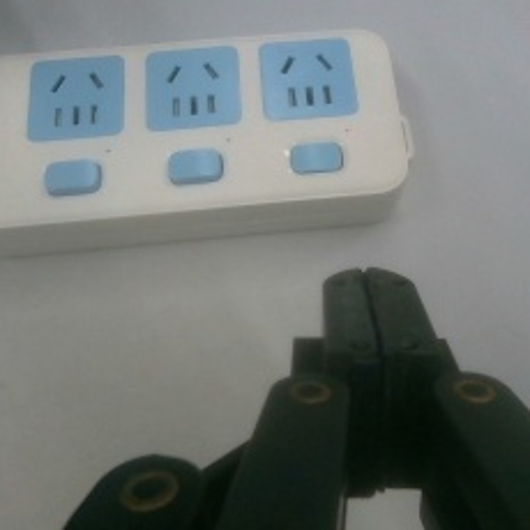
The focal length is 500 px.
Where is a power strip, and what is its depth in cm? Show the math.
Pixel: (139, 144)
Edge pixels: (160, 47), (174, 237)
Apparent size = √((174 - 160)² + (237 - 47)²) = 191 px
Actual size ≈ 7.1 cm
Depth = focal length · actual size / apparent size = 500 · 7.1 / 191 = 18.6 cm
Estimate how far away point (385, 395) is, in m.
0.080
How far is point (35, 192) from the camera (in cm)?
17.0
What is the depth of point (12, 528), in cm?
16.7
